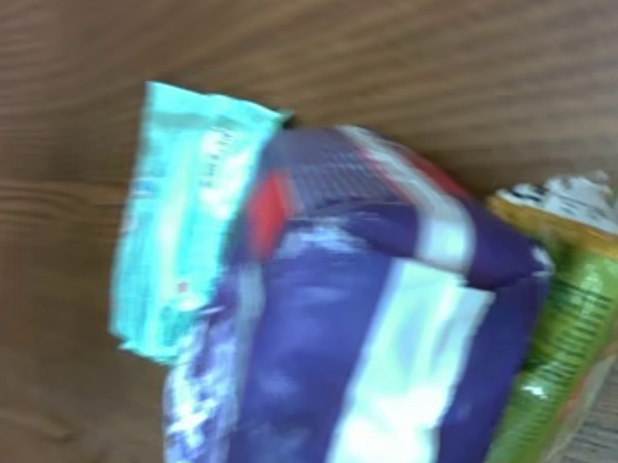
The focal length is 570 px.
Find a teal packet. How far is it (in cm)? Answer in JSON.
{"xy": [208, 132], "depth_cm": 23.4}
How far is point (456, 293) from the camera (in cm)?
10.0
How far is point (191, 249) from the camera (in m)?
0.242
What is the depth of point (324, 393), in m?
0.106
